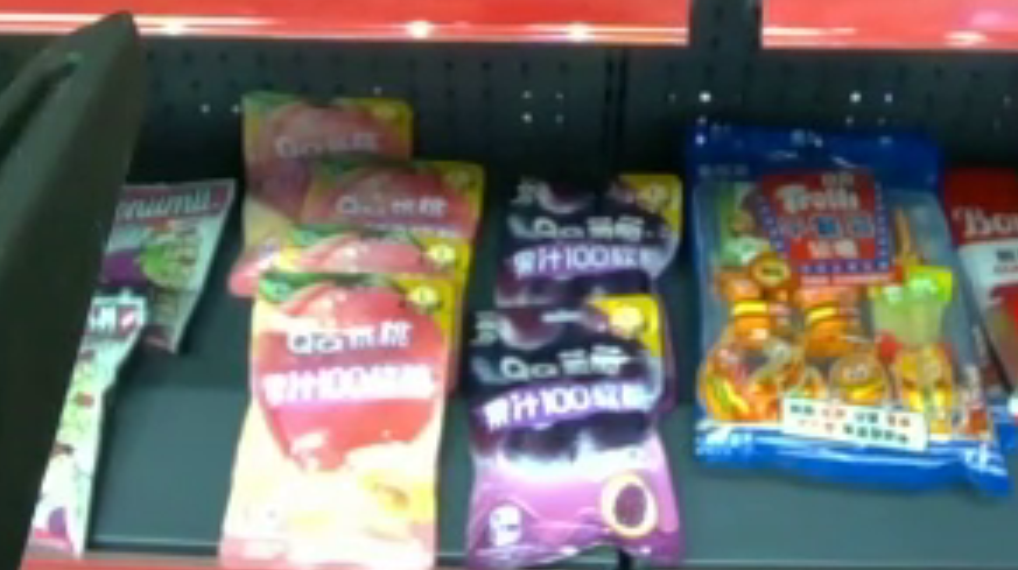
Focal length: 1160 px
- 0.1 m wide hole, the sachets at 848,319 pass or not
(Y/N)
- N
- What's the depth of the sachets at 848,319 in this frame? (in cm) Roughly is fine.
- Close to 64 cm.
